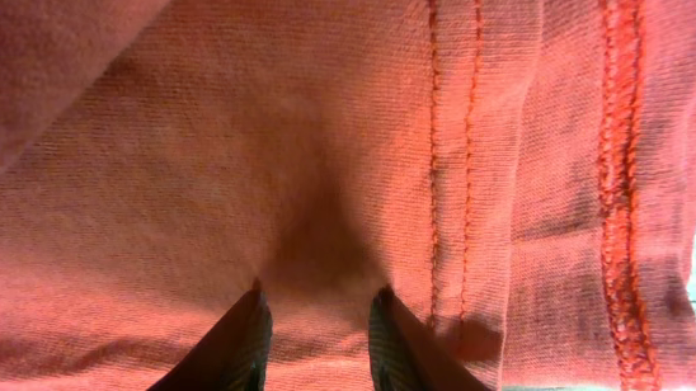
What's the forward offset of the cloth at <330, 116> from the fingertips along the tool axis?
6 mm
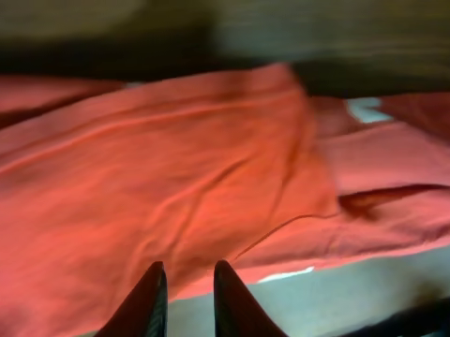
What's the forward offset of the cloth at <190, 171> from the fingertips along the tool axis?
63 mm
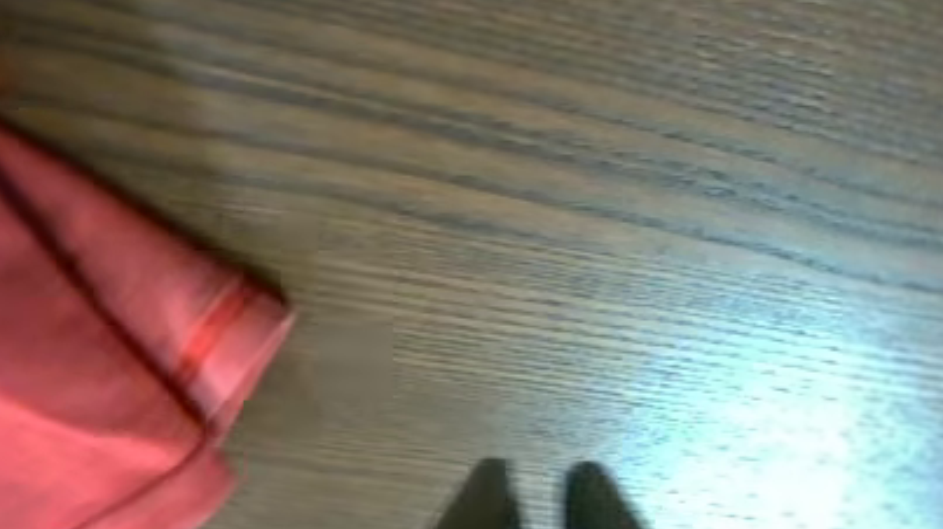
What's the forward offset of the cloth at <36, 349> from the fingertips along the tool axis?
50 mm
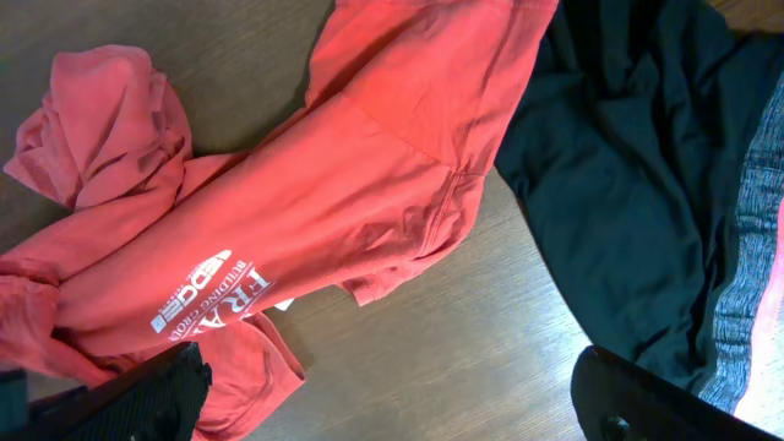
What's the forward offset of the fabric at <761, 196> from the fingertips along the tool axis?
245 mm
